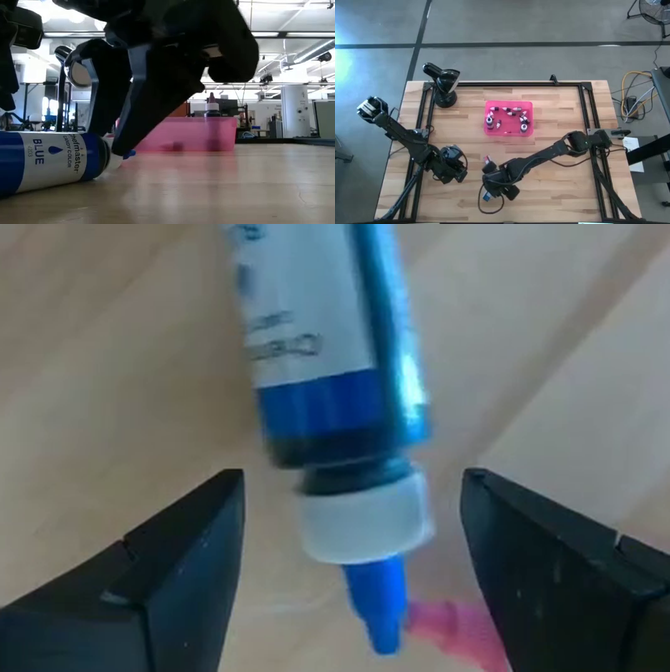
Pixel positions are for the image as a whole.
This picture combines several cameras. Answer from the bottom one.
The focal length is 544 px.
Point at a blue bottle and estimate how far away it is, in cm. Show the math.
Pixel: (314, 308)
Edges: (255, 390), (419, 358)
Span in pixels = √((419 - 255)² + (390 - 358)²) = 167 px
Actual span ≈ 3.2 cm
Distance = focal length · actual span / span in pixels = 544 · 3.2 / 167 = 10.4 cm
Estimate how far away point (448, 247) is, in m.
0.138
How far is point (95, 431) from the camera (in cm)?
12.2
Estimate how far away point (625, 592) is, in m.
0.062
